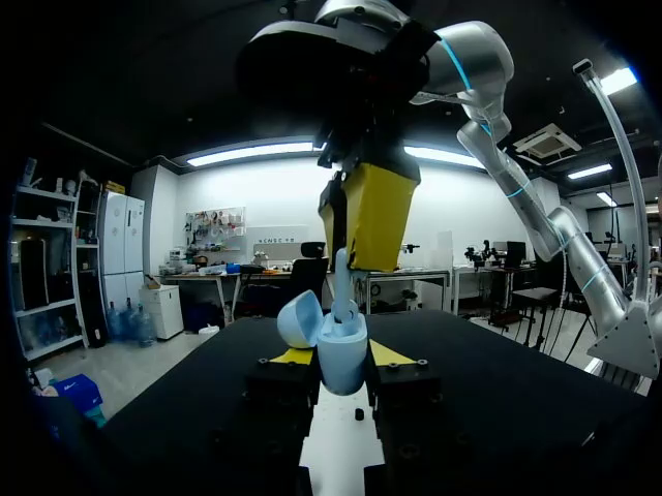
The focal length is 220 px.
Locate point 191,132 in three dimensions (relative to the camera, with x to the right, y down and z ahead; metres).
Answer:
(-2.468, -2.042, 2.387)

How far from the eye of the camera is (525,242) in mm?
3191

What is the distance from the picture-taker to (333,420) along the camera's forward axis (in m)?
0.20

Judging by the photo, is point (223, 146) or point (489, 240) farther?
point (489, 240)

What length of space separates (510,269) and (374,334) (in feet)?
8.15

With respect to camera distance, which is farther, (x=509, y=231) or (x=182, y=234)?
(x=509, y=231)

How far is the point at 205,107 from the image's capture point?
2.14 m

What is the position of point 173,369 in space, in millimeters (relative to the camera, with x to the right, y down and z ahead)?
(-315, 199, 266)

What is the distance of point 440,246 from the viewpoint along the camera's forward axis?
2947 millimetres

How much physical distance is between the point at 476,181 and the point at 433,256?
70.25 inches

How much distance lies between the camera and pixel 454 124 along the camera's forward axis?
2729mm

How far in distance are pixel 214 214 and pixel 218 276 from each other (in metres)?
1.19

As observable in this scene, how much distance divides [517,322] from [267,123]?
4566mm

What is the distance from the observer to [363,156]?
0.241 feet

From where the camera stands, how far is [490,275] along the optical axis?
10.517ft

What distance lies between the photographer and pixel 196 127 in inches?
93.32

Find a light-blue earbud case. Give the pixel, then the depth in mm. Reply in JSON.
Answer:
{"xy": [341, 362], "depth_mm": 85}

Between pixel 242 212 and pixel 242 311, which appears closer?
pixel 242 311
